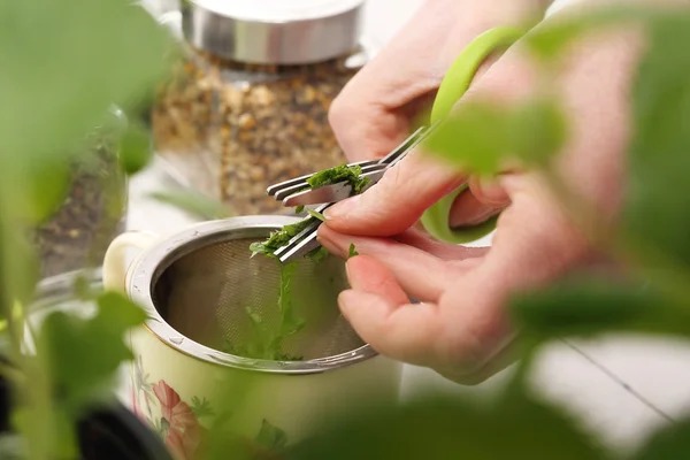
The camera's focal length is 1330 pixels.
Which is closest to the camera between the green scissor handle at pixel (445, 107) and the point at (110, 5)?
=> the point at (110, 5)
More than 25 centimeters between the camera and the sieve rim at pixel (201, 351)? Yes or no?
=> yes
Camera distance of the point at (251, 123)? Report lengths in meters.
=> approximately 0.680 meters
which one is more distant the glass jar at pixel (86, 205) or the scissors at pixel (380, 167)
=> the glass jar
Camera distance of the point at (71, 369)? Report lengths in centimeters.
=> approximately 26.1 centimeters
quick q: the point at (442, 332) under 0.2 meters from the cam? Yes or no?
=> no
